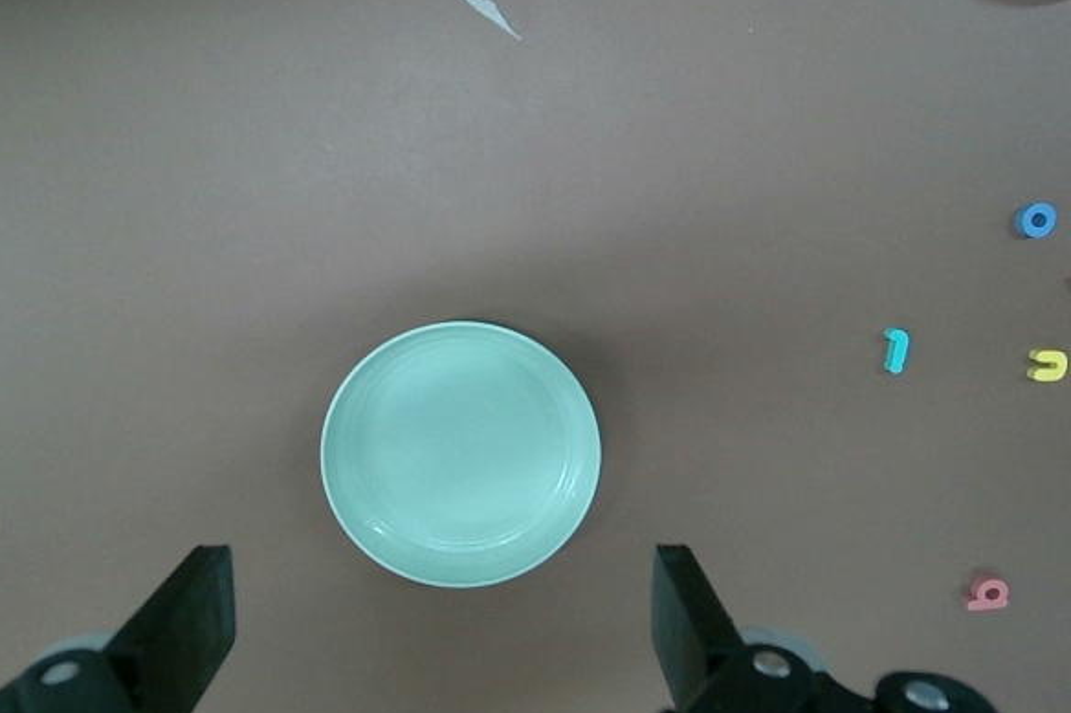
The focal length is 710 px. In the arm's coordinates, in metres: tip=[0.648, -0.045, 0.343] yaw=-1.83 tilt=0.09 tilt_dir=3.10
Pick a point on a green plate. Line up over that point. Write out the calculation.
Green plate: at (461, 453)
Where the gripper would land: (465, 293)
Offset right in the image ≈ -0.007 m
Offset up in the image ≈ -0.119 m
Image right, in the arm's axes = (cos(yaw), sin(yaw)) = (cos(-1.83), sin(-1.83)) = (-0.256, -0.967)
Image up, in the arm's axes = (-sin(yaw), cos(yaw)) = (0.967, -0.256)
Move = offset right * image right + offset up * image up = -0.007 * (-0.256, -0.967) + (-0.119) * (0.967, -0.256) = (-0.113, 0.037) m
Goal = tip + move = (0.648, -0.045) + (-0.113, 0.037) = (0.535, -0.008) m
Distance to move = sqrt((-0.113)^2 + 0.037^2) = 0.119 m
Lined up to begin with (within 0.02 m)? 0.119 >= 0.02, so no
